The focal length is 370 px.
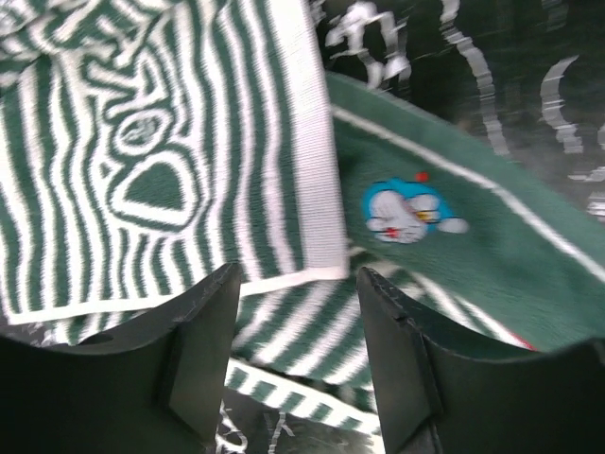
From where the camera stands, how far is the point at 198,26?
0.634 feet

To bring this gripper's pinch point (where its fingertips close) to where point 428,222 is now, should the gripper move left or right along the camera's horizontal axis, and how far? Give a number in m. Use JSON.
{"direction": "right", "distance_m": 0.059}

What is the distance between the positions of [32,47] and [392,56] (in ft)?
0.623

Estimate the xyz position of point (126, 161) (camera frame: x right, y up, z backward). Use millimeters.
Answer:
(-104, 40, -214)

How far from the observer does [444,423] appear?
6.6 cm

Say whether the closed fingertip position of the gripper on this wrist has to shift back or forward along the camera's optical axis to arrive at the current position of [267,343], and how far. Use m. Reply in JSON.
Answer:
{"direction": "forward", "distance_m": 0.034}

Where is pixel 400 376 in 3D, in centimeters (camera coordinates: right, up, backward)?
(2.4, -3.6, -9.1)

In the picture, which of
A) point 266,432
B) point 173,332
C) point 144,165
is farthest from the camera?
point 266,432

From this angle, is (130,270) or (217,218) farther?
(130,270)

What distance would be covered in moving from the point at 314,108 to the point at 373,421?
0.156 meters

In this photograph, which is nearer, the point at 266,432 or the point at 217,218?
the point at 217,218

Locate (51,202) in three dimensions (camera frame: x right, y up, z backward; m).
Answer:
(-0.157, 0.017, -0.227)

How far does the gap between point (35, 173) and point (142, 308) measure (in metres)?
0.108

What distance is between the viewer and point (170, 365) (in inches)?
2.88

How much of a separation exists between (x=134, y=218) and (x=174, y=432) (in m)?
0.161

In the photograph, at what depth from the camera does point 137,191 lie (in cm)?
21.1

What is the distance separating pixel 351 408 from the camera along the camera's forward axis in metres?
0.184

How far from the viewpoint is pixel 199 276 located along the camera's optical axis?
0.193 metres

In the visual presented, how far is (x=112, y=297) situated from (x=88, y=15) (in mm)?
154

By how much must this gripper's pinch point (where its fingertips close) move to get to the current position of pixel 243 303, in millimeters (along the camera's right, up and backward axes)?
(-28, -17, -34)

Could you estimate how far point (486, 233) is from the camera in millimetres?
169

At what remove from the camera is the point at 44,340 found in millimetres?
312

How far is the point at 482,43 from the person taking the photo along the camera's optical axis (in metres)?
0.164

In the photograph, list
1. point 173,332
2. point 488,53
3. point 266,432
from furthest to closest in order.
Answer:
point 266,432 → point 488,53 → point 173,332

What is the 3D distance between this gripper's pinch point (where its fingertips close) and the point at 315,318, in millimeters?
37

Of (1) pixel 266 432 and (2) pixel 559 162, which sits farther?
(1) pixel 266 432

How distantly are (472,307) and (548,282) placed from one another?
3.6 cm
